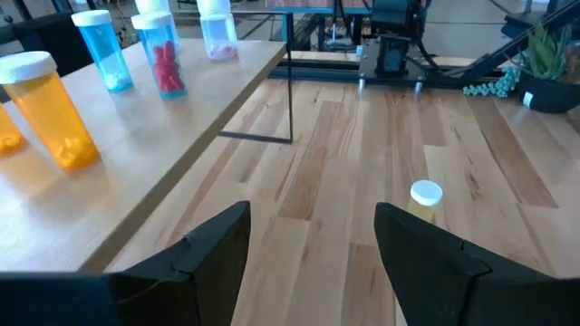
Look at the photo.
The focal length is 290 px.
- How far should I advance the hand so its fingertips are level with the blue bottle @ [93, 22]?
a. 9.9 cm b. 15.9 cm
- b.
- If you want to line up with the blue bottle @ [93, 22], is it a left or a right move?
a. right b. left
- b.
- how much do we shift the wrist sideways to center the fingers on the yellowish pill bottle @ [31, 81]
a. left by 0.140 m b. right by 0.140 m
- a.
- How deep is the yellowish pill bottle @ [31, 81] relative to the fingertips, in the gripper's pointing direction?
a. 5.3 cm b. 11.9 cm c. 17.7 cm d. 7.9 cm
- a.
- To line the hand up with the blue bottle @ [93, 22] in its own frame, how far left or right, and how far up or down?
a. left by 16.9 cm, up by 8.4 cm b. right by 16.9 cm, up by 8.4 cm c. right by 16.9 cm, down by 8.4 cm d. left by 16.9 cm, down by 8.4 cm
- a.
